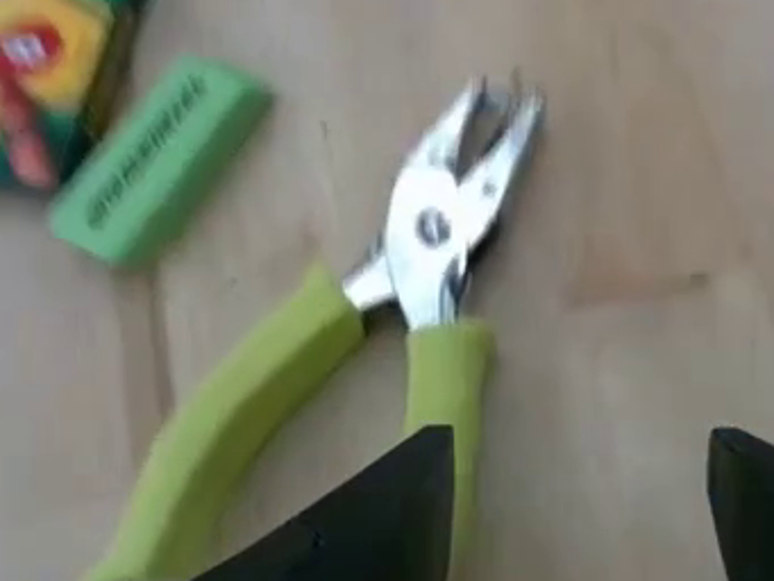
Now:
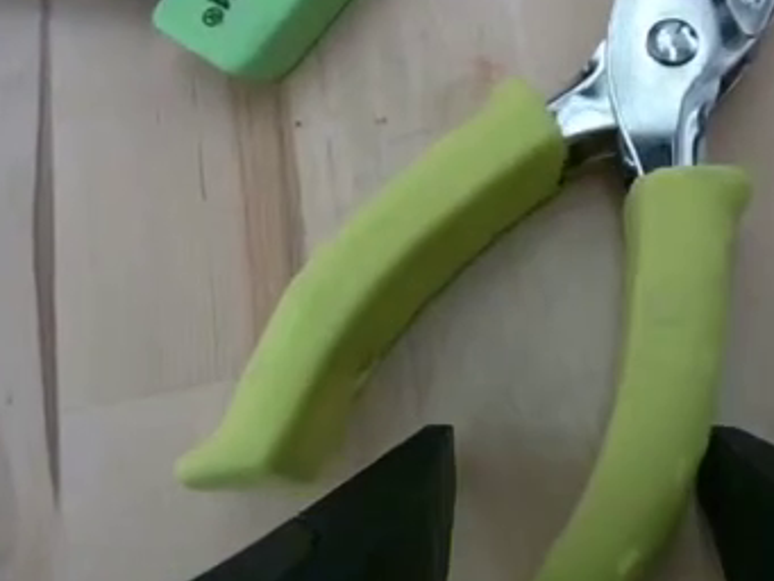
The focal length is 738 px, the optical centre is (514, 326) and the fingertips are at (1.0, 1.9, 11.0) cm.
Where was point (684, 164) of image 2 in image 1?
[444, 320]
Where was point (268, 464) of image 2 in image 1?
[147, 573]
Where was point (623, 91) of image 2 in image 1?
[398, 267]
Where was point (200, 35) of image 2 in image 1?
[87, 236]
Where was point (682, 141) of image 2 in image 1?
[443, 303]
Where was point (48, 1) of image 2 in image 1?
out of view
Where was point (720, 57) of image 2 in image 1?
[467, 237]
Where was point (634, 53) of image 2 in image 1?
[406, 236]
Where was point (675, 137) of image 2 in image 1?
[438, 300]
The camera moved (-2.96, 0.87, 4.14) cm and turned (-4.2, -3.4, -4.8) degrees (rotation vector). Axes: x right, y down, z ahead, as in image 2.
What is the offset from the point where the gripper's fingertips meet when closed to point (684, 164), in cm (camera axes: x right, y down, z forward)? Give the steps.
Match in image 1: (444, 320)
Lens distortion: small
Corrected for the turn = (444, 320) rotated by (4.2, 3.4, 4.8) degrees = (491, 262)
Parallax in x = 491 − 684 = -193 px
Pixels from centre = 491 − 514 = -23 px
Depth = (focal length × move right − pixels from centre × move ahead) / parallax = (738 × (-2.96) − (-23) × 4.14) / (-193) = (-2184.48 − (-95.22)) / (-193) = -2089.26 / (-193) = 10.8 cm
Right of the camera = (x − centre x) × depth / focal length = (684 − 514) × 10.8 / 738 = 2.5 cm
Down from the camera = (y − centre y) × depth / focal length = (164 − 326) × 10.8 / 738 = -2.4 cm
From the fingertips = (right, down, depth) − fingertips = (2.5, -2.4, 10.8) − (1.0, 1.9, 11.0) = (1.5, -4.3, -0.2) cm
Between the fingers? no
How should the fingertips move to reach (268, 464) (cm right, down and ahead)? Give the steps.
Match in image 1: (147, 573)
Lens distortion: small
Corrected for the turn = (147, 573) rotated by (4.2, 3.4, 4.8) degrees = (191, 480)
Parallax in x = 191 − 268 = -77 px
Pixels from centre = 191 − 514 = -323 px
Depth = (focal length × move right − pixels from centre × move ahead) / parallax = (738 × (-2.96) − (-323) × 4.14) / (-77) = (-2184.48 − (-1337.22)) / (-77) = -847.26 / (-77) = 11.0 cm
Right of the camera = (x − centre x) × depth / focal length = (268 − 514) × 11.0 / 738 = -3.7 cm
Down from the camera = (y − centre y) × depth / focal length = (464 − 326) × 11.0 / 738 = 2.1 cm
From the fingertips = (right, down, depth) − fingertips = (-3.7, 2.1, 11.0) − (1.0, 1.9, 11.0) = (-4.7, 0.2, 0.0) cm
Between the fingers? maybe
